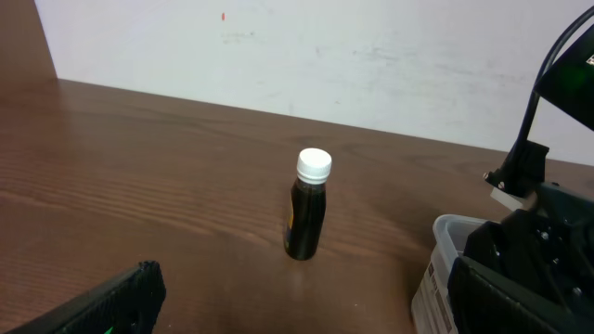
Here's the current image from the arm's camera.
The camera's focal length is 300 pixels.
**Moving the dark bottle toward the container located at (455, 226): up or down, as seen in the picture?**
down

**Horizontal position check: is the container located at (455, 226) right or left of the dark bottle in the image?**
right

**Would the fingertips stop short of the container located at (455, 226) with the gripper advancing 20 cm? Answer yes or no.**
no

